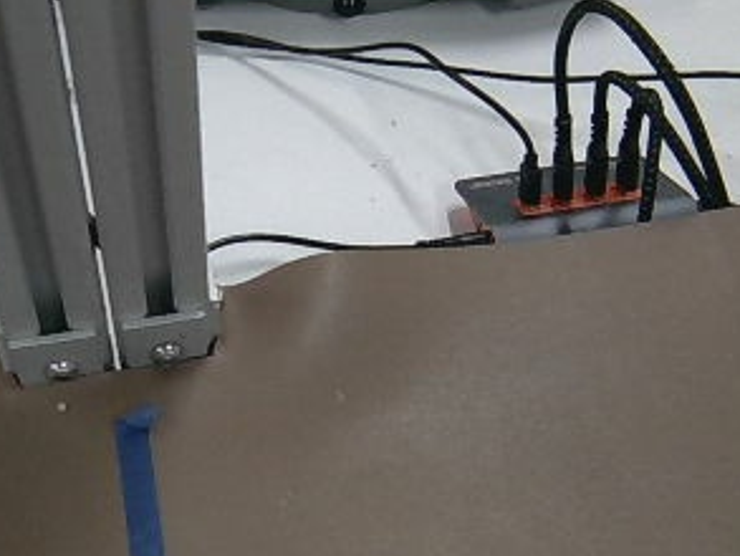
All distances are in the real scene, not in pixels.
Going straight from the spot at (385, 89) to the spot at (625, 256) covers 23.2 centimetres.
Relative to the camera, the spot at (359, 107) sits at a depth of 60.5 centimetres.
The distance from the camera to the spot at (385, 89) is 61.4 centimetres.
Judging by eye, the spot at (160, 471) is 34.8 centimetres from the camera.
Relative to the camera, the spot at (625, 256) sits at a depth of 41.6 centimetres.
